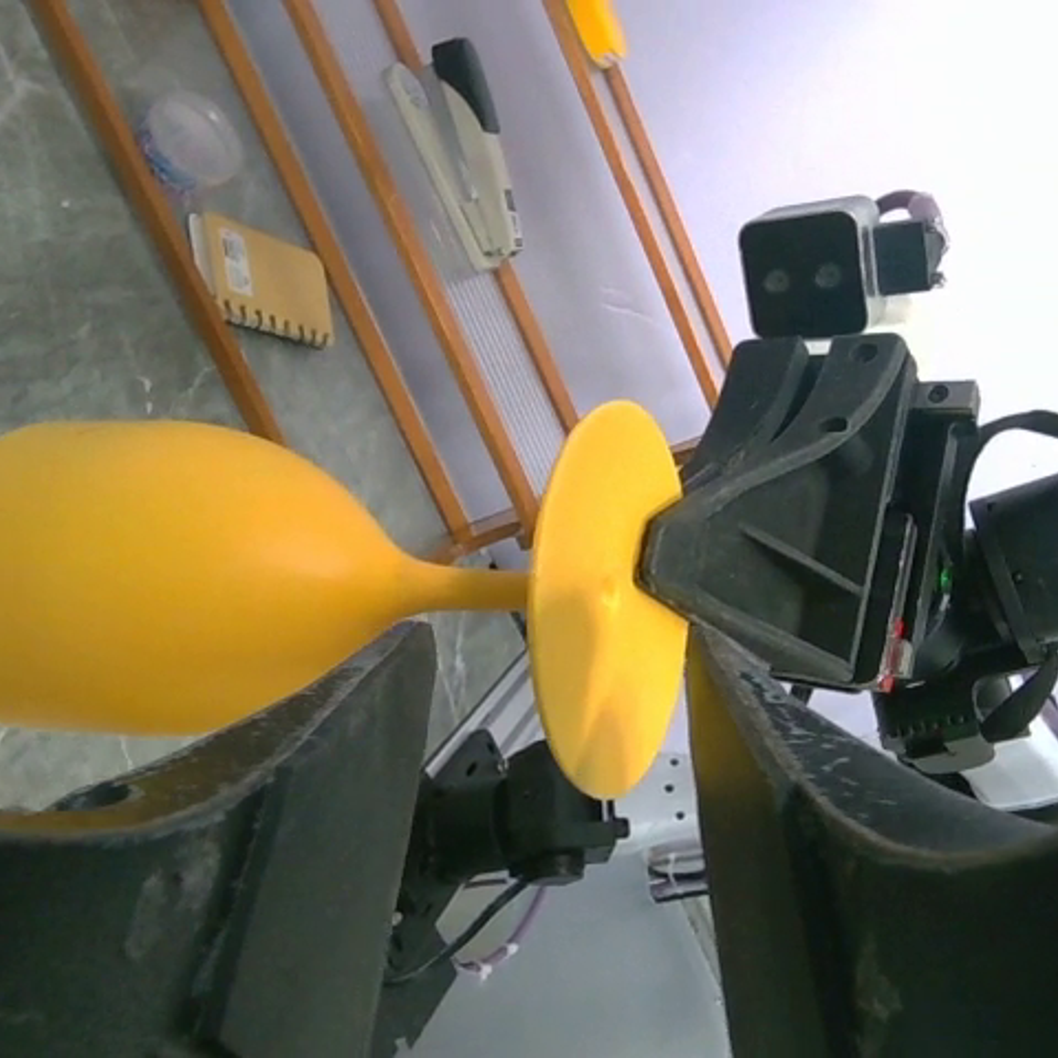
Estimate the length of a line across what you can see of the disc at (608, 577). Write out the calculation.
True size ≈ 7.2 cm
Opposite edges: (608, 404), (608, 799)
Size in pixels = 799 - 404 = 395 px
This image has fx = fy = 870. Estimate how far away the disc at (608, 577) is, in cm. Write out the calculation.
Depth = focal length · true size / size in pixels = 870 · 7.2 / 395 = 15.9 cm
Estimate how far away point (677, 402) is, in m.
0.77
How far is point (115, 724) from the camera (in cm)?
19.0
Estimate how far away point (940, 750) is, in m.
0.34
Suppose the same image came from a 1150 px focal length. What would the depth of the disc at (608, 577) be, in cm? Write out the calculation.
Depth = focal length · true size / size in pixels = 1150 · 7.2 / 395 = 21.0 cm
